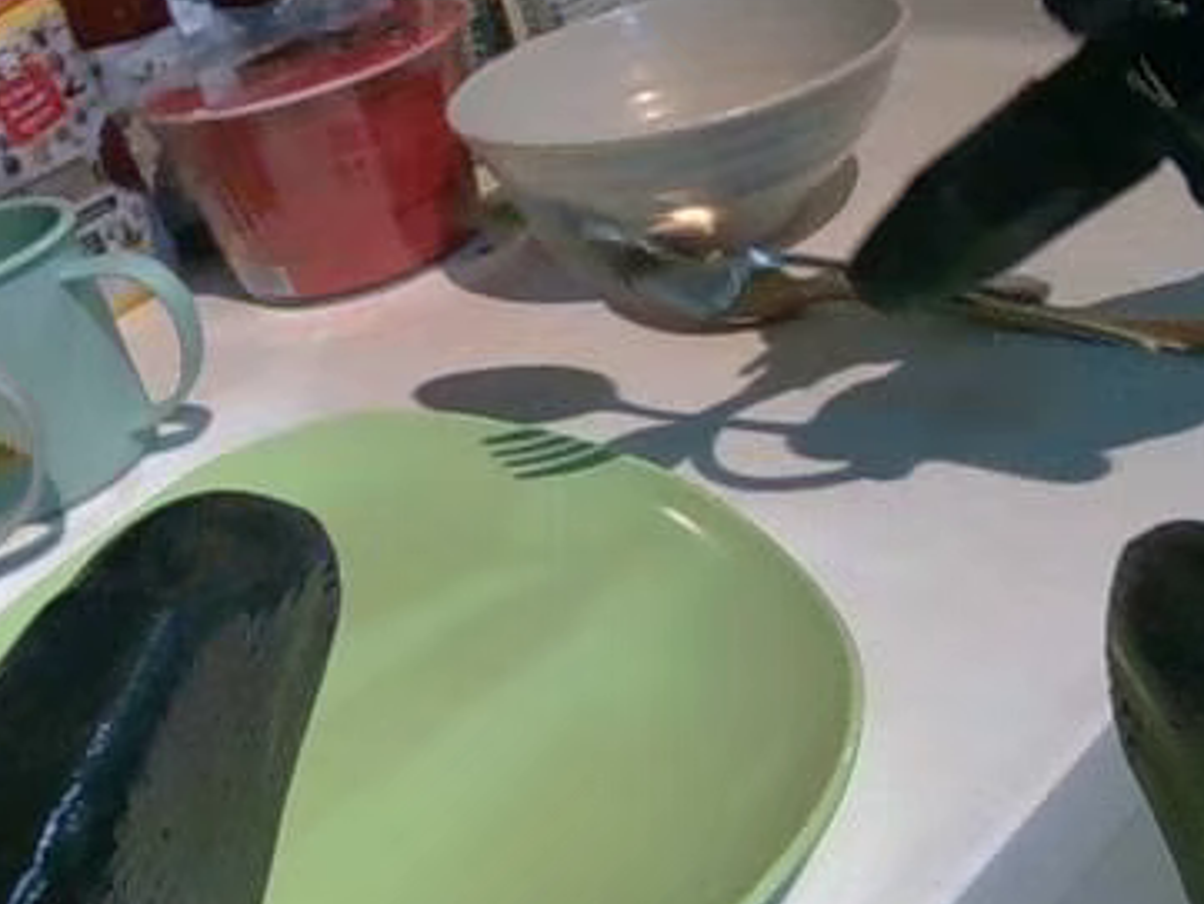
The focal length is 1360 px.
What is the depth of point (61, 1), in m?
0.522
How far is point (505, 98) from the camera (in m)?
0.491
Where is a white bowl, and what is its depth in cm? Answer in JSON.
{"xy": [768, 121], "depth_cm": 39.7}
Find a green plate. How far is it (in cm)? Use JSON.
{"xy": [575, 762], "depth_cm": 27.4}
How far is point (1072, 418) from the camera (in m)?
0.336
